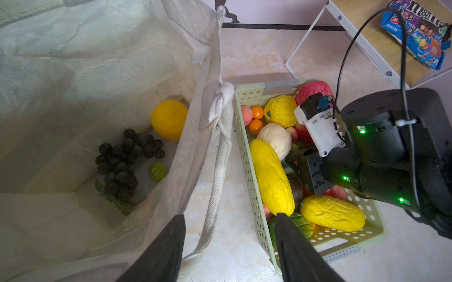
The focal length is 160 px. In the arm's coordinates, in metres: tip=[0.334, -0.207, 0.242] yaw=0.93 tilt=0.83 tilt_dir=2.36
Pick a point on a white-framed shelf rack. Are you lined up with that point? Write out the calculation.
White-framed shelf rack: at (384, 41)
Spot straight below the gripper: (210, 205)
Error right in the image ≈ 0.294 m
Error up in the image ≈ 0.254 m
Image right, in the arm's axes = (cos(yaw), sin(yaw)) = (cos(0.93), sin(0.93)) = (0.598, 0.802)
Image up, in the arm's axes = (-sin(yaw), cos(yaw)) = (-0.802, 0.598)
Move = error right × image right + error up × image up = 0.294 × (0.598, 0.802) + 0.254 × (-0.802, 0.598) = (-0.028, 0.388) m
New position = tip + move = (0.334, -0.207) + (-0.028, 0.388) = (0.306, 0.181) m
Length of the move = √((-0.028)² + 0.388²) = 0.389 m
Lined up (within 0.02 m)? 0.389 ≥ 0.02, so no
